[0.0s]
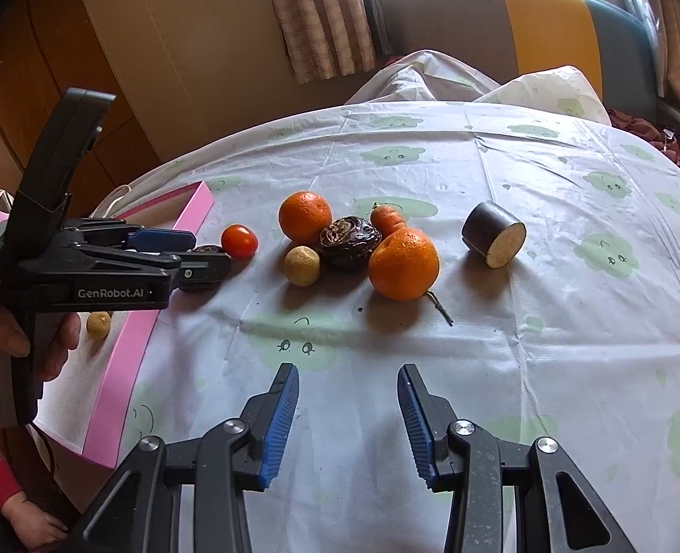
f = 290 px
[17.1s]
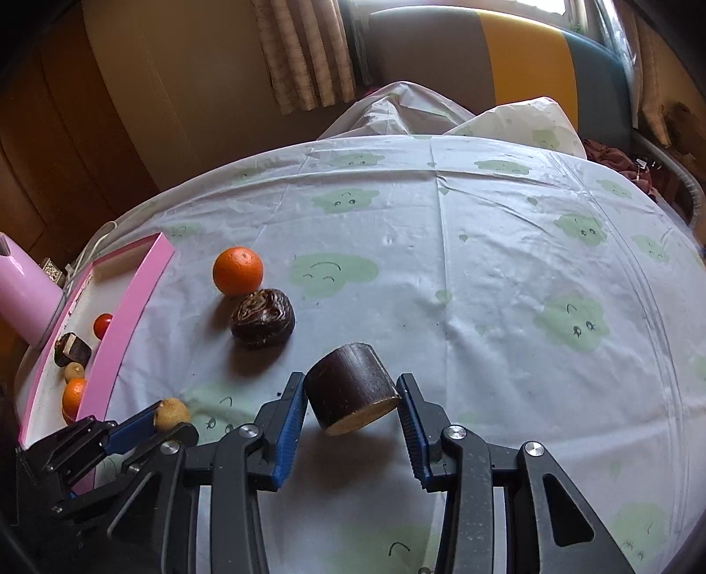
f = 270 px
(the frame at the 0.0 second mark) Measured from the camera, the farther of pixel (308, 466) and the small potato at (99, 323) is the small potato at (99, 323).
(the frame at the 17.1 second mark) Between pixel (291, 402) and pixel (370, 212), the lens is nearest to pixel (291, 402).
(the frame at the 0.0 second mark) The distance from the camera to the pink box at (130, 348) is 17.1 cm.
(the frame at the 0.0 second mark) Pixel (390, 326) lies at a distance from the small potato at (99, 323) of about 25.2 cm.
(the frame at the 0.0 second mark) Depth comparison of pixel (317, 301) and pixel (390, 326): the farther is pixel (317, 301).
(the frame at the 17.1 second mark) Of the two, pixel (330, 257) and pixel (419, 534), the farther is pixel (330, 257).
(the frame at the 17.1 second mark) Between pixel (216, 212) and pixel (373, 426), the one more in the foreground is pixel (373, 426).
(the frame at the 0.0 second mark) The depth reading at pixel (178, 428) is 13.8 cm.
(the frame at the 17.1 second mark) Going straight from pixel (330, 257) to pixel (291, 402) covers 13.0 cm.
